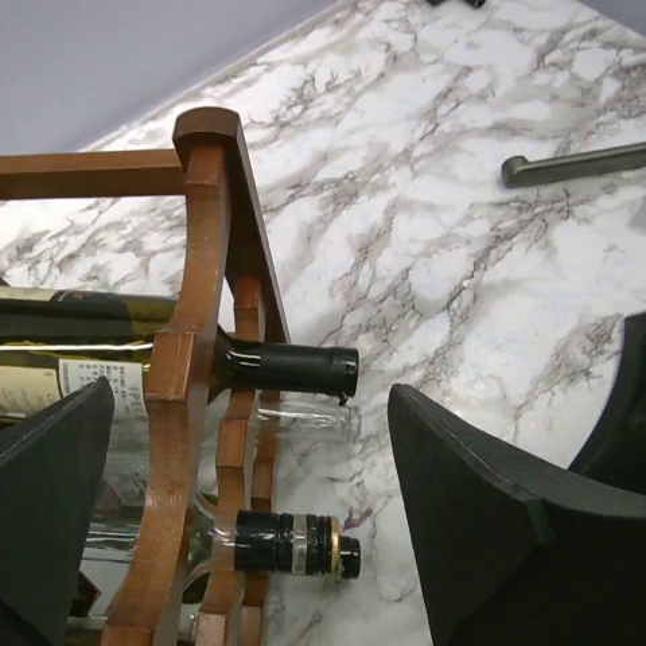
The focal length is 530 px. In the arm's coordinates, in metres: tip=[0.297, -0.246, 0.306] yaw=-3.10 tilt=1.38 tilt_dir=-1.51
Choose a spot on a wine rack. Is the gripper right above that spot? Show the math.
Wine rack: at (205, 168)
Where the gripper would land: (308, 535)
Error right in the picture ≈ -0.026 m
Error up in the picture ≈ 0.115 m
Picture right, in the arm's axes = (cos(yaw), sin(yaw)) = (cos(-3.10), sin(-3.10)) = (-0.999, -0.042)
Picture up, in the arm's axes = (-sin(yaw), cos(yaw)) = (0.042, -0.999)
Move = error right × picture right + error up × picture up = -0.026 × (-0.999, -0.042) + 0.115 × (0.042, -0.999) = (0.031, -0.114) m
Target = tip + move = (0.297, -0.246) + (0.031, -0.114) = (0.328, -0.360) m
Length of the move = √(0.031² + (-0.114)²) = 0.118 m
Lined up (within 0.02 m)? 0.118 ≥ 0.02, so no
